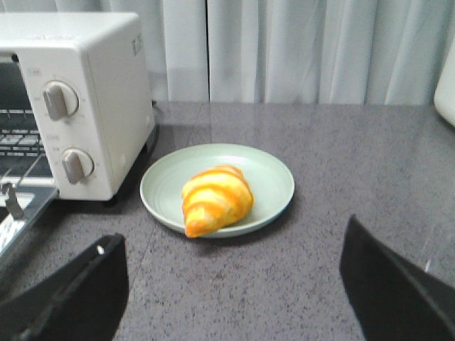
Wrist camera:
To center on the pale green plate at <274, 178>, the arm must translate right.
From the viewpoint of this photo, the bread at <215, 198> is thirty-seven centimetres away.
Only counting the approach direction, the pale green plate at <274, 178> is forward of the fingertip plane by thirty-four centimetres.
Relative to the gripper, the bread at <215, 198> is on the left.
